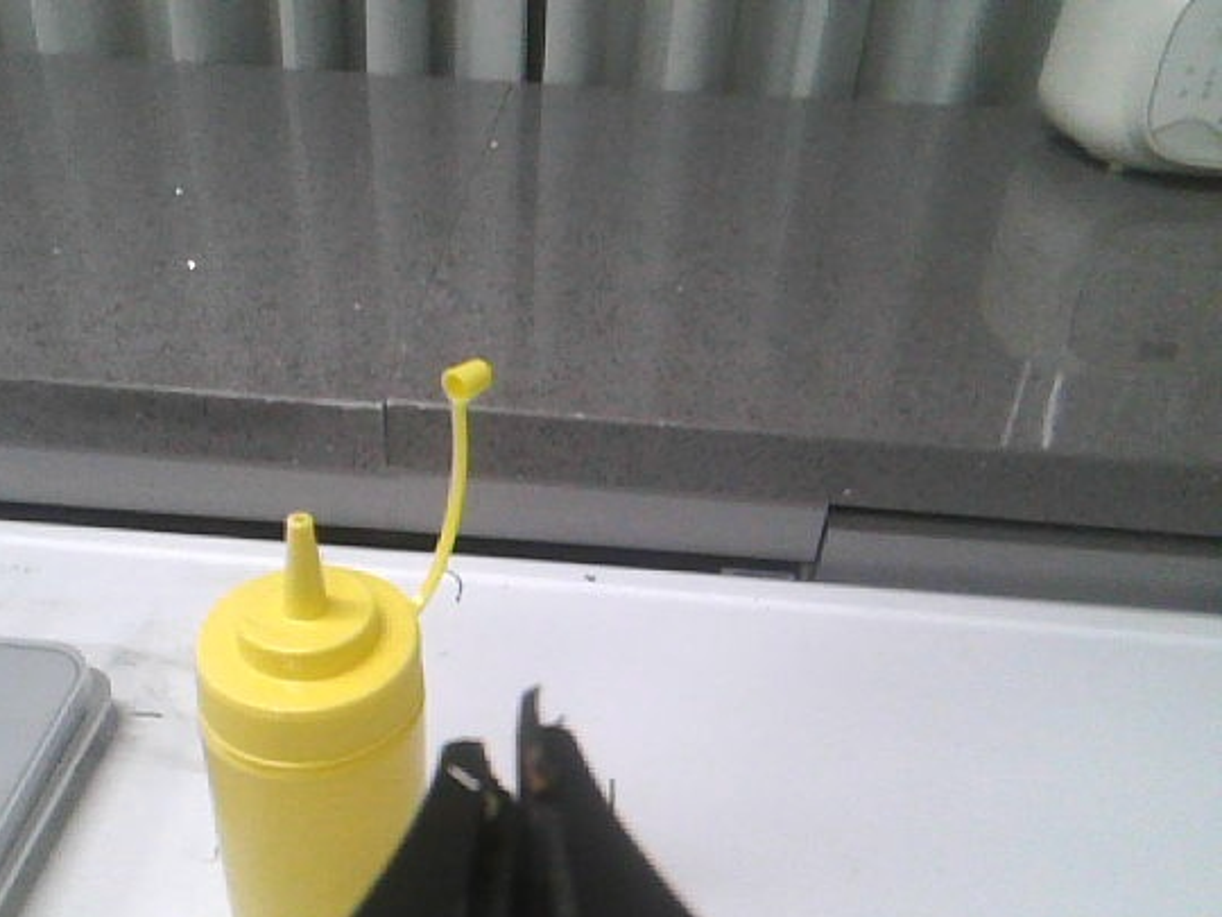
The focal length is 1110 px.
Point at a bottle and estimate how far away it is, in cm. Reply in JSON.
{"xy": [308, 655], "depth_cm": 28.0}
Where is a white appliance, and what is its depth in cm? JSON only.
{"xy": [1134, 66], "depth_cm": 79.0}
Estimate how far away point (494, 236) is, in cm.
71.5
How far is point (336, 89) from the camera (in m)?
0.999
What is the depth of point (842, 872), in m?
0.435
